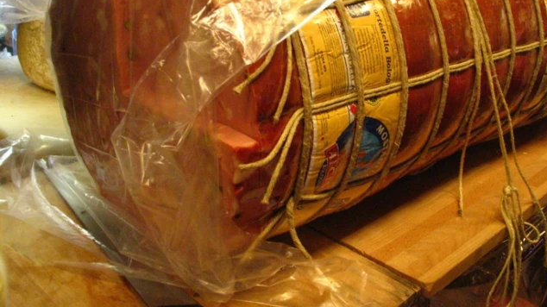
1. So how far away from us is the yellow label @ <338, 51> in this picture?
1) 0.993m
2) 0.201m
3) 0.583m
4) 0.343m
1
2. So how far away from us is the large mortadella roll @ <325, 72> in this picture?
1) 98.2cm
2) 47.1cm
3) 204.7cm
1
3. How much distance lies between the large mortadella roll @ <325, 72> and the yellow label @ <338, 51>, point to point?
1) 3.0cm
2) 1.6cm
1
